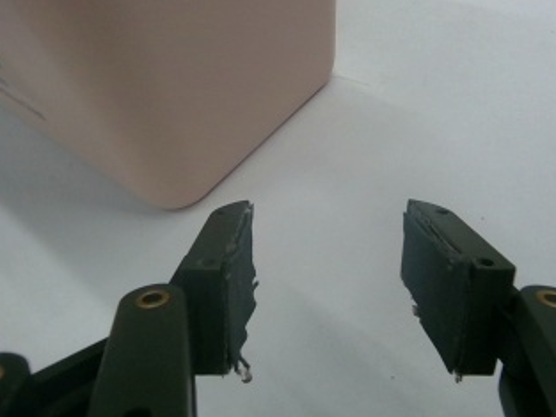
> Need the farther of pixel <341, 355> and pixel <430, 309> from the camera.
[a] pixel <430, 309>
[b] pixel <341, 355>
b
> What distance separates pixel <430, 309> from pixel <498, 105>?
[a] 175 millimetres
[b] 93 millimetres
a
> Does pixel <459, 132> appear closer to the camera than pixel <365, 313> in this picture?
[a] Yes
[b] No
b
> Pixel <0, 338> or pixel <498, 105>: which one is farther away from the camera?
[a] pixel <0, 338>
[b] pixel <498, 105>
b
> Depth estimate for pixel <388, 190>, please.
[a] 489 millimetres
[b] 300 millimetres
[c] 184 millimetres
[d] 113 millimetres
c
